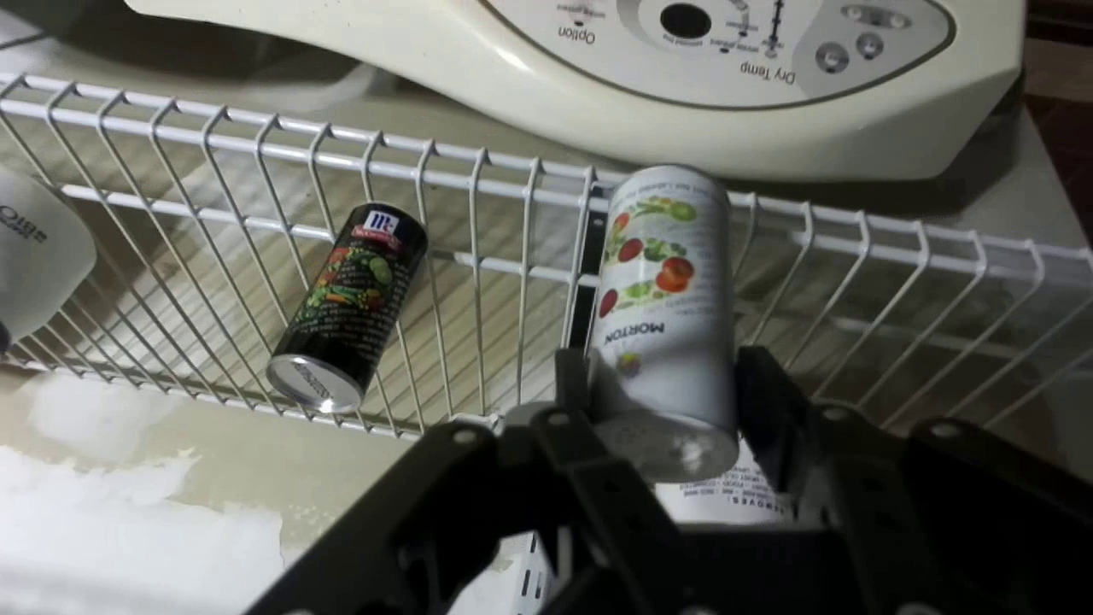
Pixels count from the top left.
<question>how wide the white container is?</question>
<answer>about 1.5 inches</answer>
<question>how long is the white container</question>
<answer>about 3.8 inches</answer>
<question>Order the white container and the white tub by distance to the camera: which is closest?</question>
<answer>the white container</answer>
